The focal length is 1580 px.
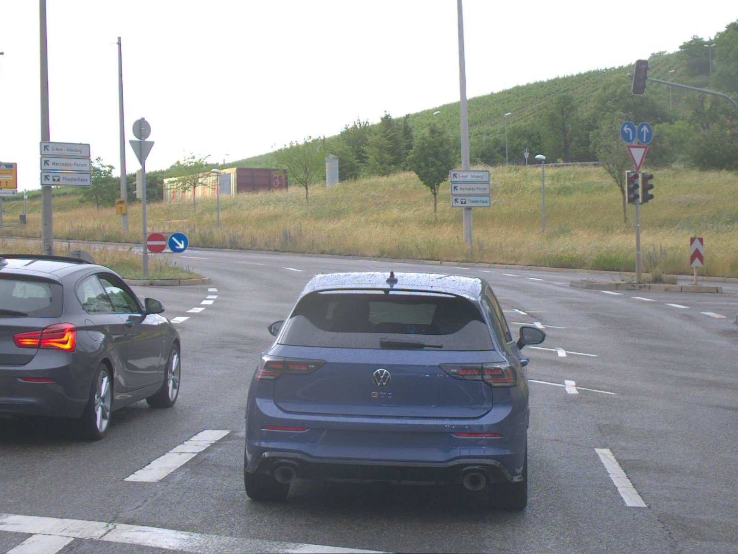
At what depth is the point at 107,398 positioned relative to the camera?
12571mm

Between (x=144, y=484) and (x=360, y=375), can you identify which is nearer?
(x=360, y=375)

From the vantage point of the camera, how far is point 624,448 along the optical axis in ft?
43.2

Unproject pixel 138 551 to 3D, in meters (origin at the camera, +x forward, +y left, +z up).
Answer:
(8.12, 1.19, -1.40)

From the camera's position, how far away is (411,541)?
875 centimetres

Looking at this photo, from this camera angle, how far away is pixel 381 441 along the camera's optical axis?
8.88m

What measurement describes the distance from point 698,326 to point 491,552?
20.2 m

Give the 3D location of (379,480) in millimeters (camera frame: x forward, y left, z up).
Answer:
(8819, -60, -1126)

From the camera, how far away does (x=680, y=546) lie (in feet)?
28.9

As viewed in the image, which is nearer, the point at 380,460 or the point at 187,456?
the point at 380,460

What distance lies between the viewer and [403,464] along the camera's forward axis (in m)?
8.89

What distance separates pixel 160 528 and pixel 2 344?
133 inches

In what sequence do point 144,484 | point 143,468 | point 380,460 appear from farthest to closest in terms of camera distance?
point 143,468 > point 144,484 > point 380,460

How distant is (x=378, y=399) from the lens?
352 inches

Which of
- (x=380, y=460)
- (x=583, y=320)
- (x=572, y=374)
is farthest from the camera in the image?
(x=583, y=320)

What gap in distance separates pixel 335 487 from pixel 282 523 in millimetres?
418

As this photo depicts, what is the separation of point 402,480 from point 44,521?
81.8 inches

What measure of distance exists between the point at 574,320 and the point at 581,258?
27235 mm

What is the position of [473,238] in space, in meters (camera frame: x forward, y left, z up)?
(68.46, -4.53, 1.66)

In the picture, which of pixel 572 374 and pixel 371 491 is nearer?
pixel 371 491

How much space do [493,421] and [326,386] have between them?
97cm

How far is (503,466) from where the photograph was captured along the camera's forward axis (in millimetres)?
8840

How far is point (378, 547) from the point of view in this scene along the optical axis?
8664 mm
